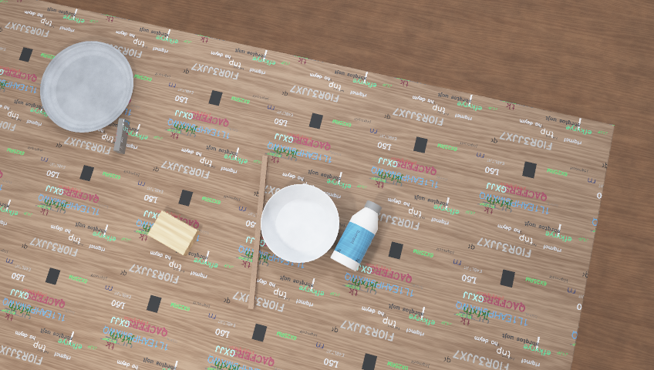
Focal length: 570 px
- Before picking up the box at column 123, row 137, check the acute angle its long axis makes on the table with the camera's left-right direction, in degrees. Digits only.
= 84
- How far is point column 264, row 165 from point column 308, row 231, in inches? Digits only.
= 5.9
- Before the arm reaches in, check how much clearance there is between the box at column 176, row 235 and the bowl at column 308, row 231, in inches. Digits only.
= 4.8
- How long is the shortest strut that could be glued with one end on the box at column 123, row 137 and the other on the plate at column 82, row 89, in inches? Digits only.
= 0.4
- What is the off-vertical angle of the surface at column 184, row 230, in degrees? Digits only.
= 90
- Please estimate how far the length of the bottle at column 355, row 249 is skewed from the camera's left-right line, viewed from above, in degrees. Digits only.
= 62
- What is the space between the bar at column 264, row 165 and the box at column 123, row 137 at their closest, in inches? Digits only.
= 10.7
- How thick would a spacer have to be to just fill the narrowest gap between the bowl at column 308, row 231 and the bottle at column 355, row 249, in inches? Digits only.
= 0.3
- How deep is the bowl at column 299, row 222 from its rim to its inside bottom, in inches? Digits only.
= 1.4
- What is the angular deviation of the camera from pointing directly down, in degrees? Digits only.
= 11
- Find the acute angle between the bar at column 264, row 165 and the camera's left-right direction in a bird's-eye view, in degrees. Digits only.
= 86
